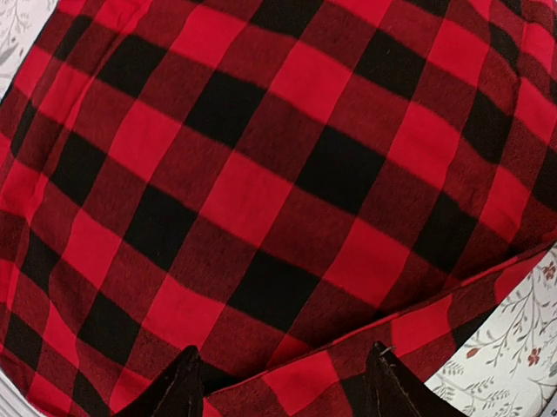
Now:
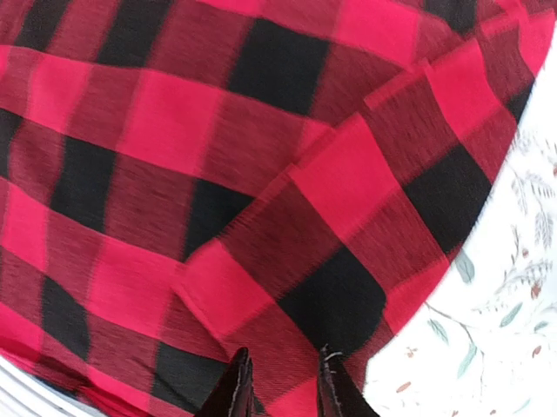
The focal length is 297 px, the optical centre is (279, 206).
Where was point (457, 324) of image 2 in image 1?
out of view
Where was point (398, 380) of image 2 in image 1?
out of view
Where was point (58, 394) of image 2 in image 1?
out of view
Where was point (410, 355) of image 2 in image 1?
out of view
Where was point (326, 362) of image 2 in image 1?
on the gripper
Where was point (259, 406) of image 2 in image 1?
out of view
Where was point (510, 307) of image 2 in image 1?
out of view
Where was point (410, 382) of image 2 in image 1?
out of view
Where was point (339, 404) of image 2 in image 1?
on the gripper
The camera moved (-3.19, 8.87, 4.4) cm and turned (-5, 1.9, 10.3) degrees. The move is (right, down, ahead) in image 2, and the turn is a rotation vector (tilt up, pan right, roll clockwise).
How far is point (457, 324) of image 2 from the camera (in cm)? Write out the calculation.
In image 1: out of view, so can't triangulate
Estimated depth ≈ 13.8 cm
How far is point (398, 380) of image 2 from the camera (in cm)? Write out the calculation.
In image 1: out of view, so can't triangulate
Estimated depth ≈ 14.0 cm
